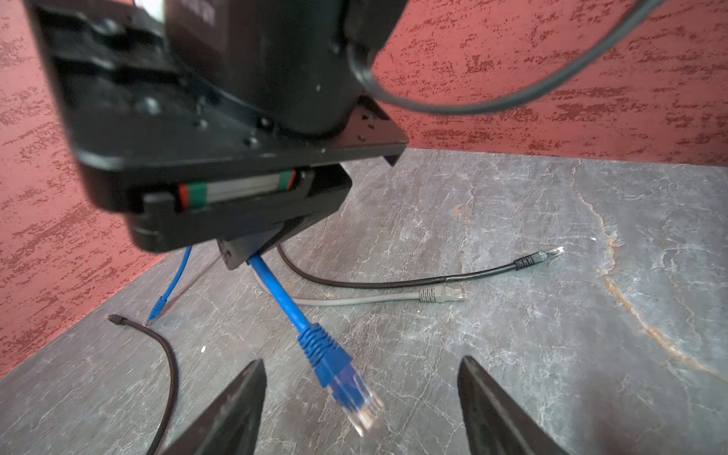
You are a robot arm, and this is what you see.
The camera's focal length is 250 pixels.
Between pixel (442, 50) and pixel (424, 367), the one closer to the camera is pixel (424, 367).
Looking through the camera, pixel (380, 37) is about 2.4 inches away.
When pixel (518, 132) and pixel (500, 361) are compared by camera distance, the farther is pixel (518, 132).
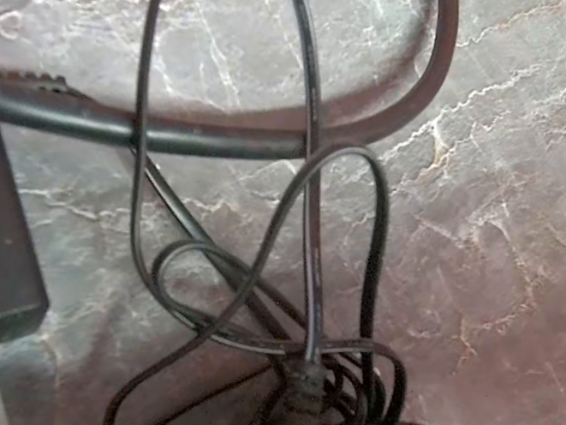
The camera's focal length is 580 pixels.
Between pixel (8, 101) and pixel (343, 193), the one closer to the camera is pixel (8, 101).
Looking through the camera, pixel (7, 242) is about 3.5 inches away.
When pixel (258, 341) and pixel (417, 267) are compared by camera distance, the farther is pixel (417, 267).
